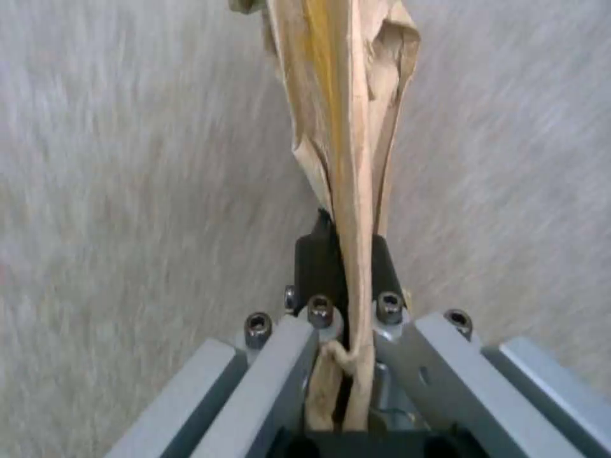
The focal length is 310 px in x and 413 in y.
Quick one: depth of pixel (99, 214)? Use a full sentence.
The distance from the camera to pixel (99, 214) is 17 cm.
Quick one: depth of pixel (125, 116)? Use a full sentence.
The distance from the camera to pixel (125, 116) is 19 cm.
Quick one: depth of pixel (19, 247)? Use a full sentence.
The distance from the camera to pixel (19, 247) is 17 cm.
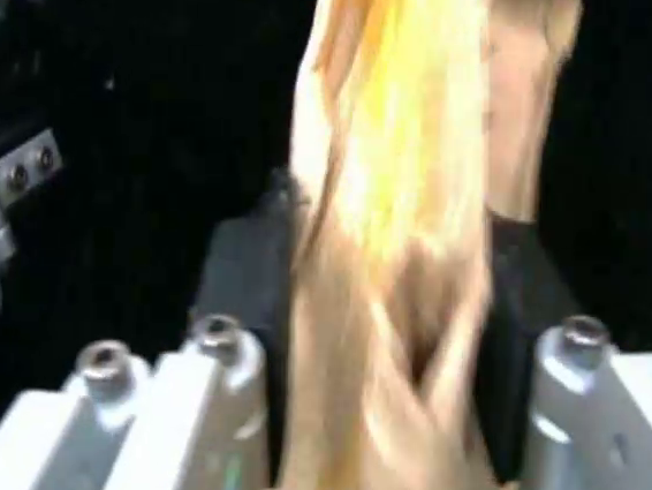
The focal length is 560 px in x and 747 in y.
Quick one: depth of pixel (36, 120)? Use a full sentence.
The distance from the camera to pixel (36, 120) is 19 cm.
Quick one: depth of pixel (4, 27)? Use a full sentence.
The distance from the camera to pixel (4, 27) is 18 cm.
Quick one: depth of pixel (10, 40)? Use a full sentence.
The distance from the camera to pixel (10, 40) is 18 cm.
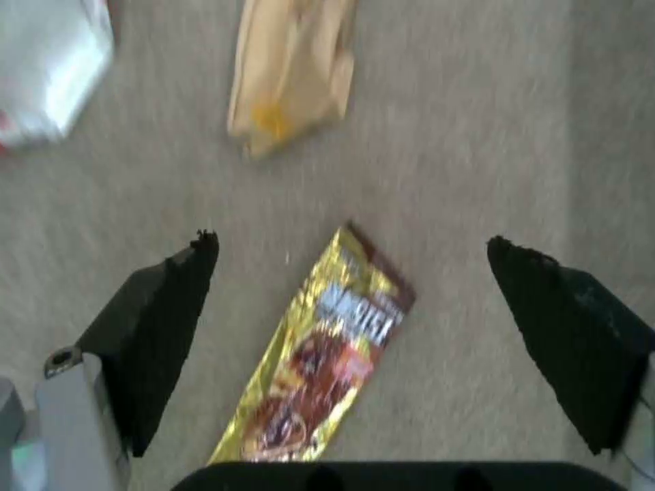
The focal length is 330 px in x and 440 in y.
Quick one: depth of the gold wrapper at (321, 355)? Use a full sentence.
The distance from the camera to the gold wrapper at (321, 355) is 24 cm.
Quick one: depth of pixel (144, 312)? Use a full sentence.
The distance from the camera to pixel (144, 312) is 8 cm.
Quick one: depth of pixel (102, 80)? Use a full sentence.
The distance from the camera to pixel (102, 80) is 24 cm.
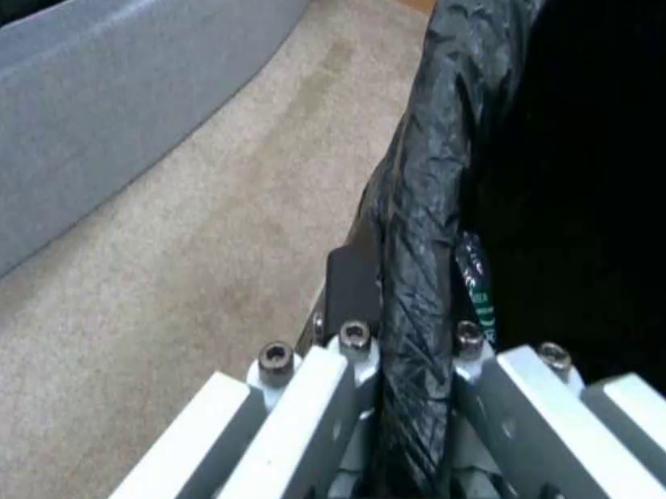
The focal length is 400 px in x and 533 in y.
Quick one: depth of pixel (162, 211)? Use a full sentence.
The distance from the camera to pixel (162, 211) is 54 cm.
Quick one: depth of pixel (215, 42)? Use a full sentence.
The distance from the camera to pixel (215, 42) is 58 cm.
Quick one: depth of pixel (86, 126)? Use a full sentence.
The distance from the camera to pixel (86, 126) is 46 cm.
